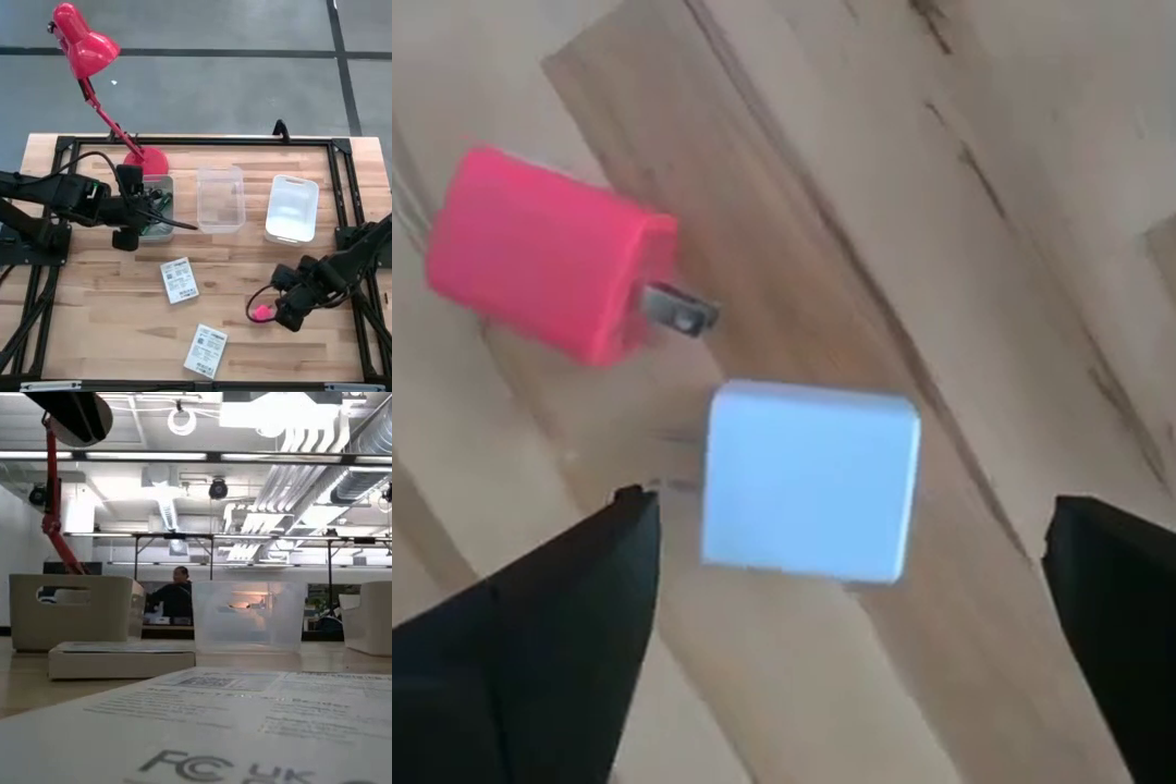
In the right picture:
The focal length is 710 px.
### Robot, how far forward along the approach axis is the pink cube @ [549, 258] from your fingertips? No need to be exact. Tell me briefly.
0.04m or so.

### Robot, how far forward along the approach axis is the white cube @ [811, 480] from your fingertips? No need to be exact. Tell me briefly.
0.03m or so.

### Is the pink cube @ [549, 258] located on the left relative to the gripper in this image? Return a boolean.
true

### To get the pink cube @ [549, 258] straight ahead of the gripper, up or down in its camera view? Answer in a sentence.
Move up in the image.

